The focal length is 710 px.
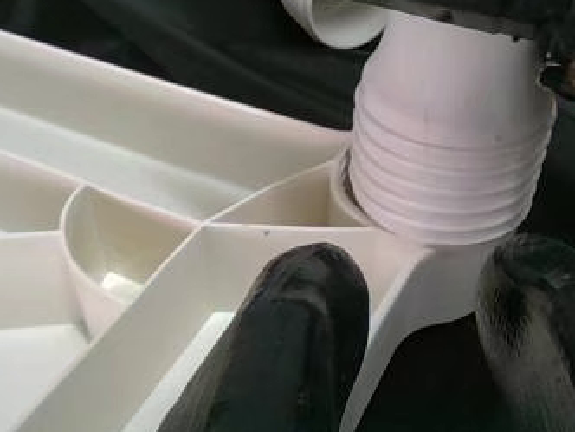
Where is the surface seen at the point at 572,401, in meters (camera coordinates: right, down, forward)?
(0.027, 0.018, 0.065)

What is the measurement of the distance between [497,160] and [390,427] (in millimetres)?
66

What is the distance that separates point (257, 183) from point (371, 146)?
0.057 metres

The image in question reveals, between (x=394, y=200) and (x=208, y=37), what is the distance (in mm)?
160

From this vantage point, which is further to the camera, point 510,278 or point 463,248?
point 463,248

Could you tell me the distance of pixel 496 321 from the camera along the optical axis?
91 mm

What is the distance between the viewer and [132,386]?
13.7cm

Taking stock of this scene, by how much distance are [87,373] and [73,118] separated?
0.107m

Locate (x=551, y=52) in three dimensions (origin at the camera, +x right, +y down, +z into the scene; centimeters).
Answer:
(4.1, -2.5, 10.6)

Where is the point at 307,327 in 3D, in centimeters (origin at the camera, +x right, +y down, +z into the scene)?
(0.2, 1.2, 7.4)

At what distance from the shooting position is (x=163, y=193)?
197 millimetres

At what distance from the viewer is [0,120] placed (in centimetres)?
22.4

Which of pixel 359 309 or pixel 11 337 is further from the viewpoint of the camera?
pixel 11 337

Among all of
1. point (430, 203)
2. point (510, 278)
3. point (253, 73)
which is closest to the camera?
point (510, 278)

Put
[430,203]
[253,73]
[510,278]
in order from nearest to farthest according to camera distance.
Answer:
[510,278]
[430,203]
[253,73]

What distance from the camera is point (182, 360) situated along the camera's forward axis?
14.6 cm

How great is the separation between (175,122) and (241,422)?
0.144 metres

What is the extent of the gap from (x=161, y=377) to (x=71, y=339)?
0.024 m

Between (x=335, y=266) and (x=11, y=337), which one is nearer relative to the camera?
(x=335, y=266)

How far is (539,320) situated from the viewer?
2.87 inches

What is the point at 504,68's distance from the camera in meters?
0.122

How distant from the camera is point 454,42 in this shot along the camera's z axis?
0.120 metres

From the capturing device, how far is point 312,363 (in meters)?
0.070
